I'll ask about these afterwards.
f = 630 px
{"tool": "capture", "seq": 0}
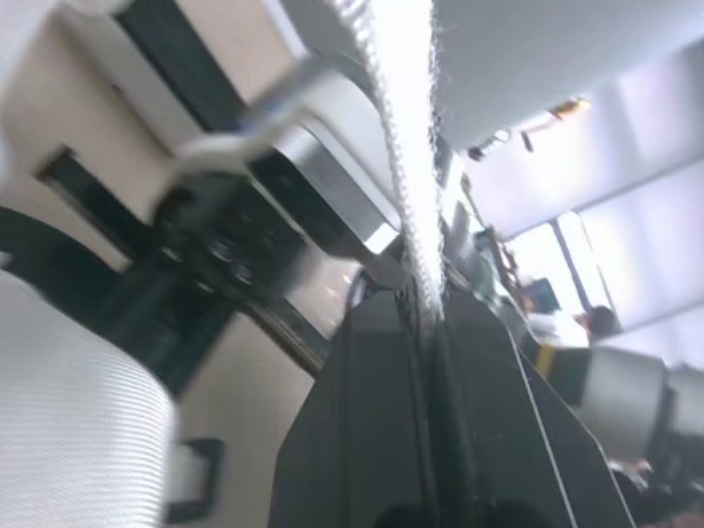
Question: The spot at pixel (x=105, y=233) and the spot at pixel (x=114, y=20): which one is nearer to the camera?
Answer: The spot at pixel (x=105, y=233)

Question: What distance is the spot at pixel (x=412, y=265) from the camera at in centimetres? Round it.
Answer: 8 centimetres

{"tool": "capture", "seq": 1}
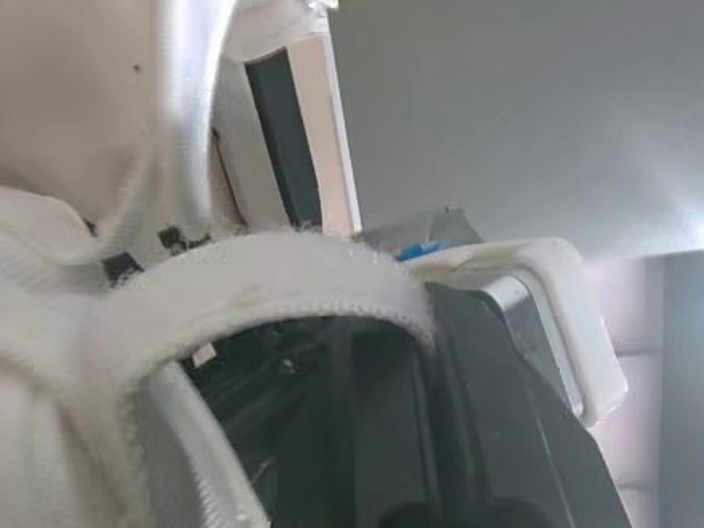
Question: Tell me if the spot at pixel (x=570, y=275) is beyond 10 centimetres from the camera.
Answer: Yep

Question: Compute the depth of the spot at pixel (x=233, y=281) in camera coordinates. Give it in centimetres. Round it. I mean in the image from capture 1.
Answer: 7 centimetres

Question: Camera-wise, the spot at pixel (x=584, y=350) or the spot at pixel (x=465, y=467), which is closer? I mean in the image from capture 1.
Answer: The spot at pixel (x=465, y=467)

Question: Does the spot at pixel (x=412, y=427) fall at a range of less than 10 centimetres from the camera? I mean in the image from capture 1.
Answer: Yep

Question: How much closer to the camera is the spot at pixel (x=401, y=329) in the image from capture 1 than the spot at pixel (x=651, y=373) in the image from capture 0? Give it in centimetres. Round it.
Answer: 29 centimetres

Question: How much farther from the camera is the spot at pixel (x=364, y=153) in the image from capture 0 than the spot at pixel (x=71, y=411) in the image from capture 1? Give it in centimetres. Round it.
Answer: 9 centimetres

